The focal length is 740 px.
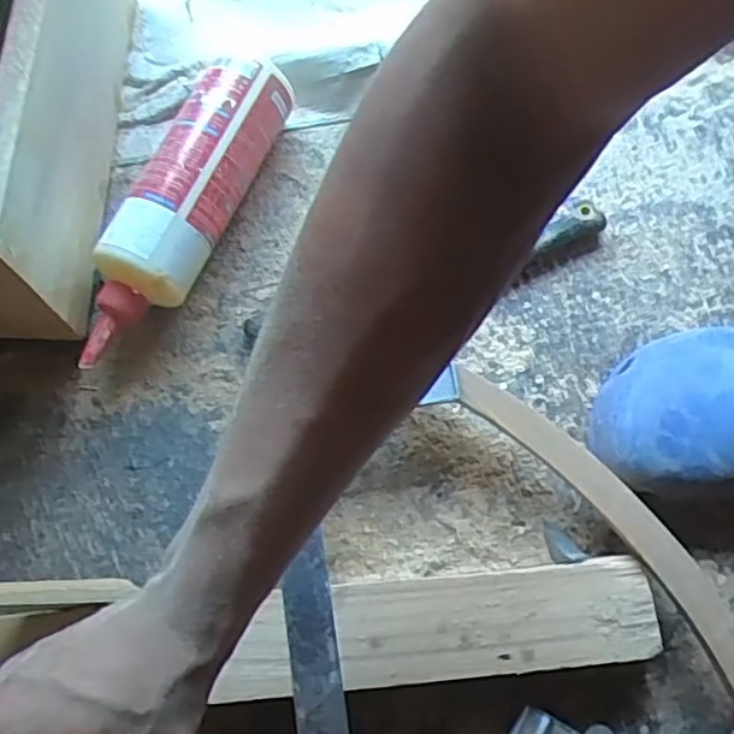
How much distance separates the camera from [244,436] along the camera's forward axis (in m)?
0.283

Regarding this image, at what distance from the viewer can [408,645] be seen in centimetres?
42.1

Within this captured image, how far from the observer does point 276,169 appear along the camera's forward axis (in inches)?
22.02

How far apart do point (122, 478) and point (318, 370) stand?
277 mm

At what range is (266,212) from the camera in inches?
21.59

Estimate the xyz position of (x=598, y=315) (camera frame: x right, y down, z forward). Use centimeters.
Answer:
(16.4, -3.6, 52.7)

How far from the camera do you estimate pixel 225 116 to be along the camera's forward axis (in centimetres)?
50.0

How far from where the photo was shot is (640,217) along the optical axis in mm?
545

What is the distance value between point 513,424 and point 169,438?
0.227 meters

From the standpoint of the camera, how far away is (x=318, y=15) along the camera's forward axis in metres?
0.595

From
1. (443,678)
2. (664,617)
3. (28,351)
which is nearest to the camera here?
(443,678)

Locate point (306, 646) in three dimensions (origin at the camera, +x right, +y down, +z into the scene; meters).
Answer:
(-0.035, 0.159, 0.421)

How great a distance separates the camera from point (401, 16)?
0.614 metres

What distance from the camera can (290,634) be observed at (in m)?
0.423

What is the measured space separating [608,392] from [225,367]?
256 mm

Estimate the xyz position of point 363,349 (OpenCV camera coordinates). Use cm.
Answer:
(-0.1, -0.6, 26.2)

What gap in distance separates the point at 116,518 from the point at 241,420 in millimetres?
240

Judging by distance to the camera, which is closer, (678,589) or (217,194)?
(678,589)

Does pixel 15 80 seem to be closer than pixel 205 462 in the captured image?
Yes

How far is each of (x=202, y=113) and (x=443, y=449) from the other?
27.7 centimetres

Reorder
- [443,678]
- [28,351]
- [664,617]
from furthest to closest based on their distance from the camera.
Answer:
[28,351], [664,617], [443,678]

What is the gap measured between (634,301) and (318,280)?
34.6 cm

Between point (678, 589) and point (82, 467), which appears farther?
point (82, 467)
